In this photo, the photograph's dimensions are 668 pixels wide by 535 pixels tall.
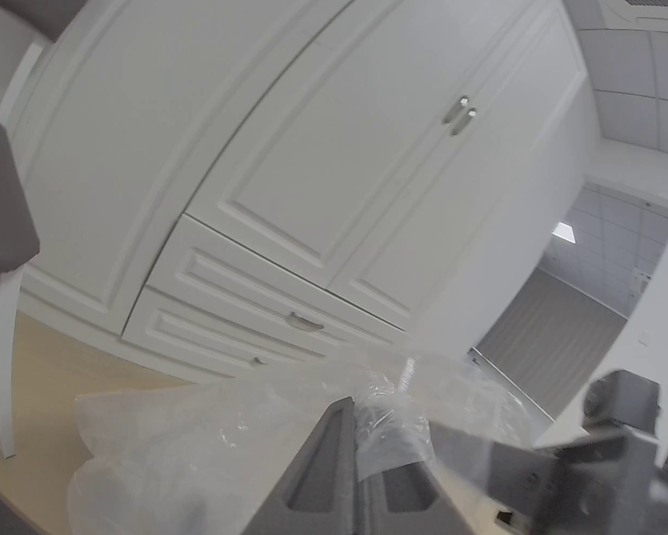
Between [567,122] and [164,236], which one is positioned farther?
[567,122]

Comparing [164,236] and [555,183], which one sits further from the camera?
[555,183]

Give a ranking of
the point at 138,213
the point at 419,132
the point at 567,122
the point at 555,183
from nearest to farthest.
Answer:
the point at 138,213, the point at 419,132, the point at 567,122, the point at 555,183

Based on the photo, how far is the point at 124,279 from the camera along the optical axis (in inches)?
21.20

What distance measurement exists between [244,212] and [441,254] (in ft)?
1.99

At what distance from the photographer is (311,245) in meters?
0.68

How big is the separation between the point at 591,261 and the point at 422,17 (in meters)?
5.55

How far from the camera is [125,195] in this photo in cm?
47.2

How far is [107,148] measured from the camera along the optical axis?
0.42 metres

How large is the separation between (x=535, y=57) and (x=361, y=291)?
3.193 feet

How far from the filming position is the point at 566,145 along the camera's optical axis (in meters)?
1.68

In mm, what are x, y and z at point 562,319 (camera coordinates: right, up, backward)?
(5171, -1231, -5105)

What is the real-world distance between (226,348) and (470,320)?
199.4cm

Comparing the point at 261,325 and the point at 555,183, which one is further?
the point at 555,183

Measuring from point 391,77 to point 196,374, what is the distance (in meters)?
0.92

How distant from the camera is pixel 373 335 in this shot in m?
0.88

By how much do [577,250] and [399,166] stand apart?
534.2 cm

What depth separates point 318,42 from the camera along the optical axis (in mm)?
468

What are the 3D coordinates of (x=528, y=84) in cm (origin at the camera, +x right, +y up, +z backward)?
(63.1, 60.3, -67.8)

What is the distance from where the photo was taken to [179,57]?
1.305ft

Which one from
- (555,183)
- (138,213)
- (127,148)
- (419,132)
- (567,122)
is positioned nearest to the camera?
(127,148)

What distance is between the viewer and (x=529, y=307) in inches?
227.76

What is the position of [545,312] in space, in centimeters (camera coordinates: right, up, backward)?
(492.4, -109.6, -545.0)
